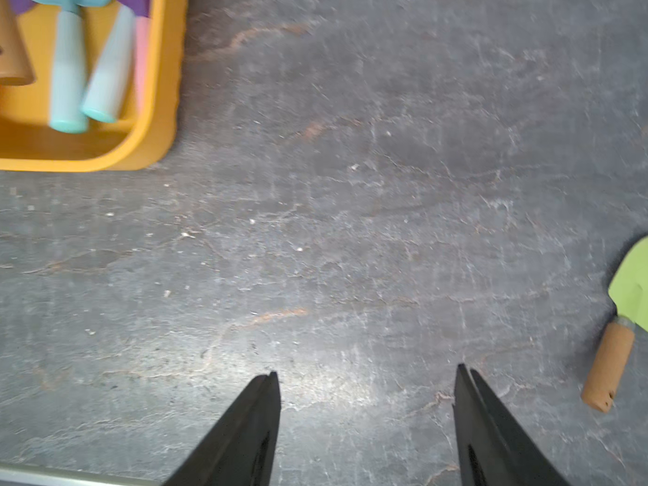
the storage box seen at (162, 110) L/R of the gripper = left
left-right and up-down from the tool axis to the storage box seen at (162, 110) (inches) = left by 6, up by 2
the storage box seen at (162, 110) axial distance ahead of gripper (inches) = 8
